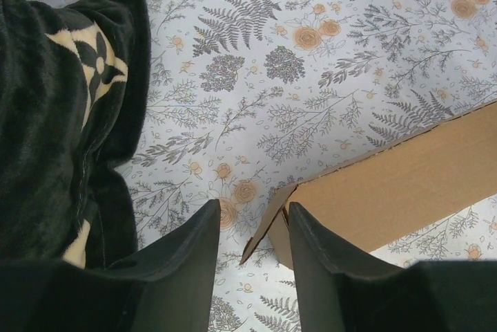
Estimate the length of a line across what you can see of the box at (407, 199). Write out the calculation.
Real span ≈ 6.0 cm
Endpoints: (386, 147), (420, 228)
Apparent span = √((420 - 386)² + (228 - 147)²) = 88 px
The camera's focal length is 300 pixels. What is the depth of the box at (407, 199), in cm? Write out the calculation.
Depth = focal length × real span / apparent span = 300 × 6.0 / 88 = 20.5 cm
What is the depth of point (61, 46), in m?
0.310
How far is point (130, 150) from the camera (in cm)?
38.4
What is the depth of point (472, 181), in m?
0.207
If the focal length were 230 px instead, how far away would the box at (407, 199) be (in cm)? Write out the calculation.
Depth = focal length × real span / apparent span = 230 × 6.0 / 88 = 15.7 cm
